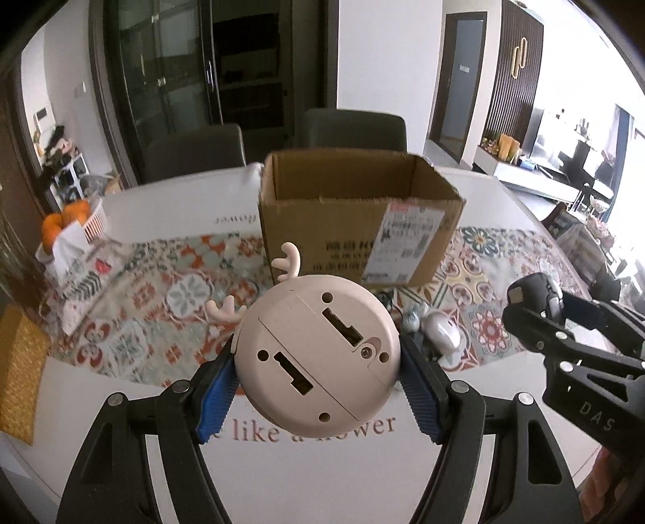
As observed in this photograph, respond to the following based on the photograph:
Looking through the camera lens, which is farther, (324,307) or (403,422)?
(403,422)

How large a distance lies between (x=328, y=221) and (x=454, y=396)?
0.207 m

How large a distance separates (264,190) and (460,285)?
334mm

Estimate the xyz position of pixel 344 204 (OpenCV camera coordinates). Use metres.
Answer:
(0.024, -0.067, 0.233)

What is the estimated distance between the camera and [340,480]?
195mm

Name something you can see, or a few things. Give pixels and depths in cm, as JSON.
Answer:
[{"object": "white table", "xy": [121, 383], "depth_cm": 24.4}, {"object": "patterned floral runner", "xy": [161, 290], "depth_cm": 35.3}, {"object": "silver-white computer mouse", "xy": [442, 335], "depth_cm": 27.6}]

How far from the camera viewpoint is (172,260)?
39.9 centimetres

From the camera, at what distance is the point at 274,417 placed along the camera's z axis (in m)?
0.083

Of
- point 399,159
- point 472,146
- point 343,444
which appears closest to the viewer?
point 343,444

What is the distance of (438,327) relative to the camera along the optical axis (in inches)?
11.14

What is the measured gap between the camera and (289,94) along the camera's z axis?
131.1cm

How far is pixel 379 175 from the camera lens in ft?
1.177

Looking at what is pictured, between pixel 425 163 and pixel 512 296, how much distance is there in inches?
10.46

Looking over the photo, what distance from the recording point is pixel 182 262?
15.60 inches

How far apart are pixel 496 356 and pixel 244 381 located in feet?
1.159

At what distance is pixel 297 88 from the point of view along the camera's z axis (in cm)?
125.3

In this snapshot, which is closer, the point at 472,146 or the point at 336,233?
the point at 336,233

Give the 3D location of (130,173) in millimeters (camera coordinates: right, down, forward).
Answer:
(-1434, -763, 1349)
